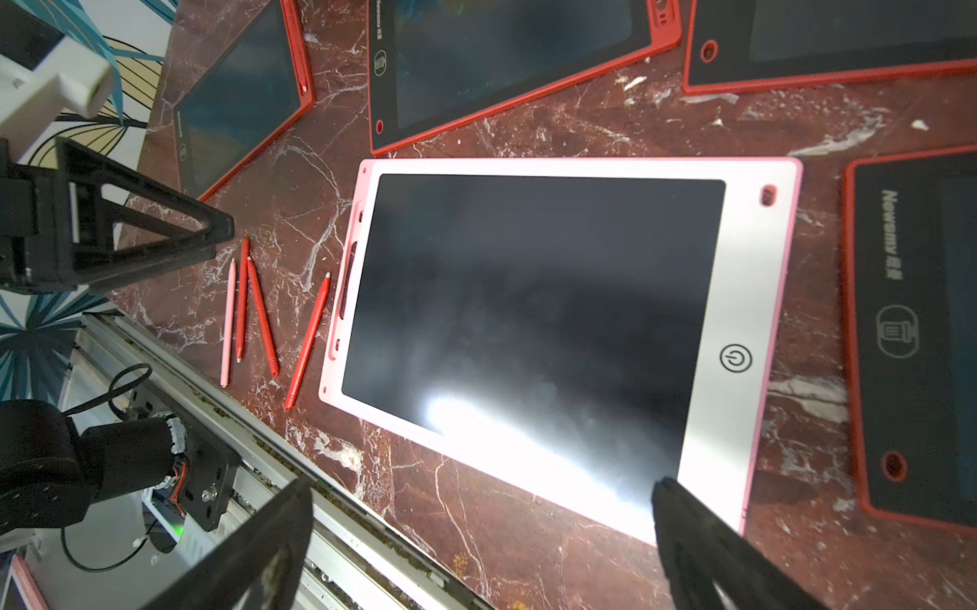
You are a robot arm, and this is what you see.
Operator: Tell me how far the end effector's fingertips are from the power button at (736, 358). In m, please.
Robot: The gap is 0.145 meters.
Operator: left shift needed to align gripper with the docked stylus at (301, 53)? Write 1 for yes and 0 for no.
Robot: 1
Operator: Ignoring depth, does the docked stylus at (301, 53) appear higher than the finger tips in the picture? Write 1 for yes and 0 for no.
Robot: 1.
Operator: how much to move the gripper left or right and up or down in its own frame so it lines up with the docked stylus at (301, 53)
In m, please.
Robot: The gripper should go 0.176 meters left and 0.139 meters up.
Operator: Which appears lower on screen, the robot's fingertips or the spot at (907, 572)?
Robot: In the frame, the spot at (907, 572) appears lower than the robot's fingertips.
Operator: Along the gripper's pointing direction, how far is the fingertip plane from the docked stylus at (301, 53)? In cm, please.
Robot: Approx. 33.1 centimeters.
